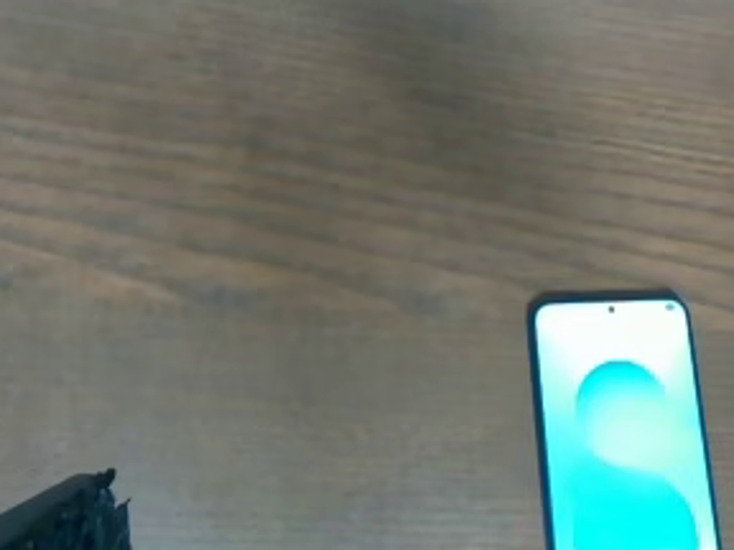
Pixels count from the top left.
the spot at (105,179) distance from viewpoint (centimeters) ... 36.1
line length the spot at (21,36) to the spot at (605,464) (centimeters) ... 30.6
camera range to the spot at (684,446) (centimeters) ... 34.7
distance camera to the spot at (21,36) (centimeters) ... 37.3
